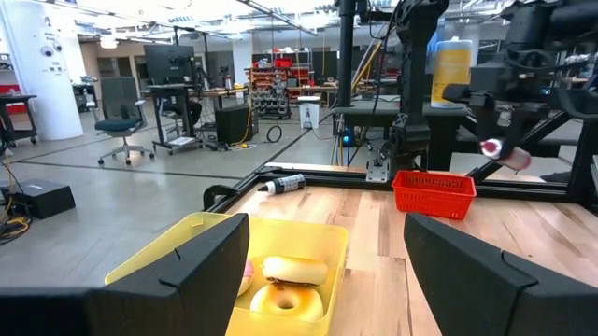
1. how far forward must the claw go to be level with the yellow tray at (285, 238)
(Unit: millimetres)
It's 305 mm.
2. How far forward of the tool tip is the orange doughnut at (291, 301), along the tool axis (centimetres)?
The orange doughnut at (291, 301) is 17.7 cm ahead.
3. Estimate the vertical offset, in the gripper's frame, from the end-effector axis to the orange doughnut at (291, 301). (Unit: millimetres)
You'd move 204 mm down.
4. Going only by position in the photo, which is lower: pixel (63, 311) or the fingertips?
Pixel (63, 311) is lower in the photo.
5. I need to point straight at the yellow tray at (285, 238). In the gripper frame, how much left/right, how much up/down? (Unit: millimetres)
The gripper should go 36 mm left and 200 mm down.
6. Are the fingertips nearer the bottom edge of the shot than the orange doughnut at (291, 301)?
No.
